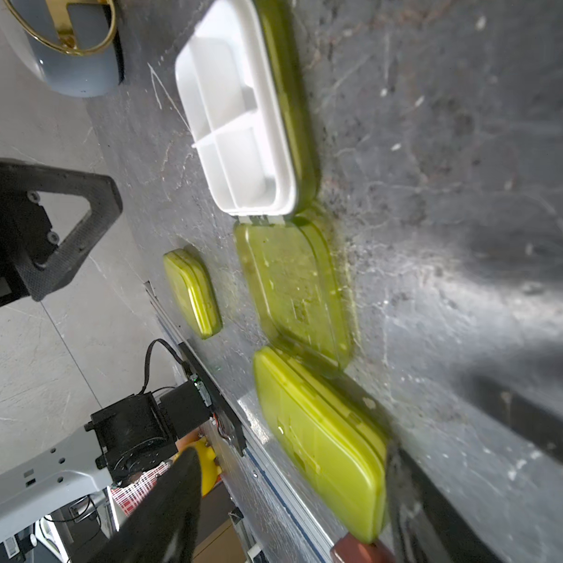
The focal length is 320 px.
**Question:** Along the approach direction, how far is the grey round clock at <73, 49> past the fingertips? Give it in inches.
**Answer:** 7.3 inches

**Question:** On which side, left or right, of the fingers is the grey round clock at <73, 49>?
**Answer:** left

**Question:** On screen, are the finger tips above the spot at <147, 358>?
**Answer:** no

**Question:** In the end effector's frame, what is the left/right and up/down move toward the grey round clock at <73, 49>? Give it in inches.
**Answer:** left: 5.9 inches, up: 4.9 inches

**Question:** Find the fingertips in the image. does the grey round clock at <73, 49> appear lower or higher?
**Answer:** higher

